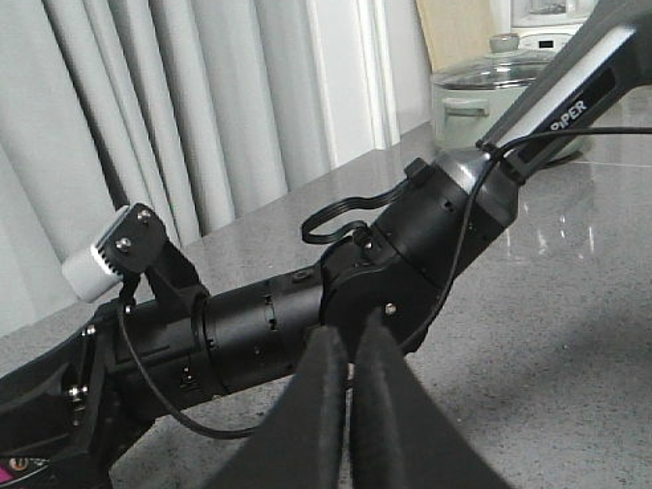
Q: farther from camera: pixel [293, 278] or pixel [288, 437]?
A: The farther one is pixel [293, 278].
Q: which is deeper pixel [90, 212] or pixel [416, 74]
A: Pixel [416, 74], it's more distant.
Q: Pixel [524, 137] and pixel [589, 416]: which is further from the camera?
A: The more distant is pixel [589, 416].
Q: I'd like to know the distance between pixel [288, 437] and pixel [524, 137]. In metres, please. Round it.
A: Roughly 0.29 metres in a straight line.
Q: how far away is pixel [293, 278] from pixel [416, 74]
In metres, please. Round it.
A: Close to 1.01 metres.
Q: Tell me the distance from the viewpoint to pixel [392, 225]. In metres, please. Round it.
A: It's roughly 0.35 metres from the lens.
